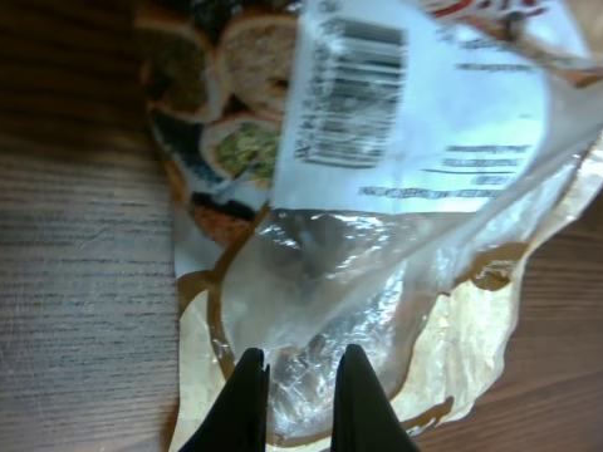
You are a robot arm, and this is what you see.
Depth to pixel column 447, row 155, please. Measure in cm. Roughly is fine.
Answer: 7 cm
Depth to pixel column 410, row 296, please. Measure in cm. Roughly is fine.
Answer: 13 cm
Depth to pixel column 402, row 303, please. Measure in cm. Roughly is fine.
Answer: 13 cm
